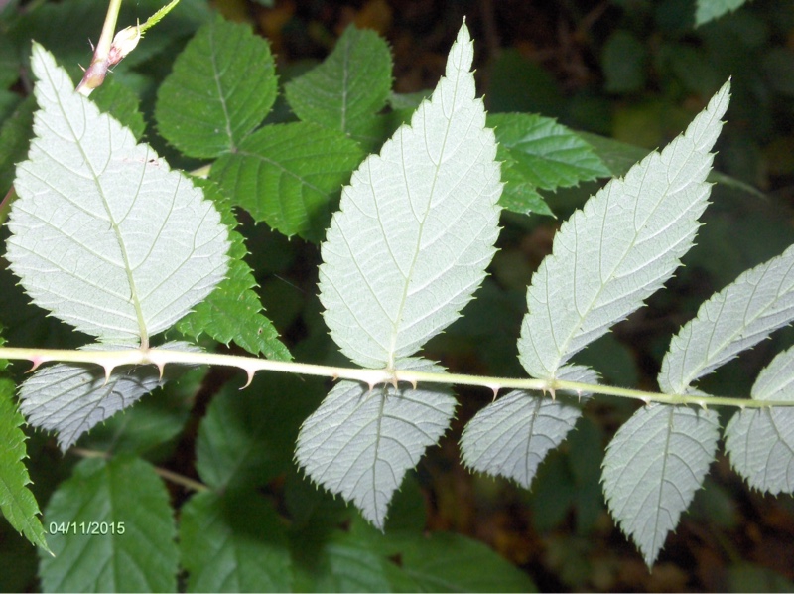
Seen from the camera, the white leaf underside at <415, 224> lies at a depth of 18.1 centimeters.
The estimated length of the white leaf underside at <415, 224> is 6.7 centimeters.
From the image, the width of the white leaf underside at <415, 224> is estimated at 3.1 centimeters.
